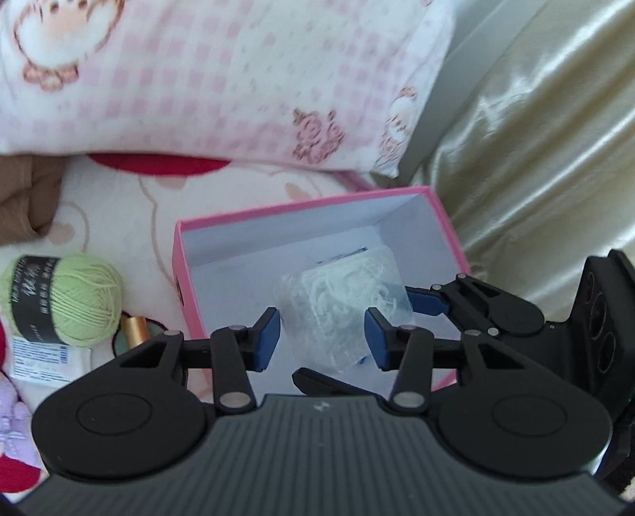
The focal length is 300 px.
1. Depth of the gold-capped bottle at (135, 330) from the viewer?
~0.215 m
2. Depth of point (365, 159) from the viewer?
~0.426 m
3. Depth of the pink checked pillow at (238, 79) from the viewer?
~0.259 m
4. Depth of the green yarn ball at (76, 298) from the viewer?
~0.158 m
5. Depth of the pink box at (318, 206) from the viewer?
~0.261 m
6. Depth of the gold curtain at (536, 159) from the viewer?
~0.500 m
